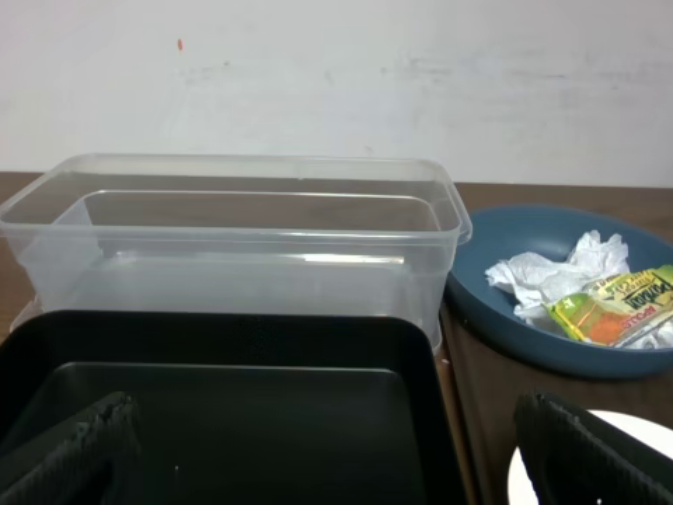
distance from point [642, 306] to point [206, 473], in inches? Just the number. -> 12.5
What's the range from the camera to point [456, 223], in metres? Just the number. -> 0.302
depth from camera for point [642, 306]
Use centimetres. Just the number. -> 33.3
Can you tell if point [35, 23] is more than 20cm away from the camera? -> Yes
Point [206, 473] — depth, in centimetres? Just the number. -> 25.4
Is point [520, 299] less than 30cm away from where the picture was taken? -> No
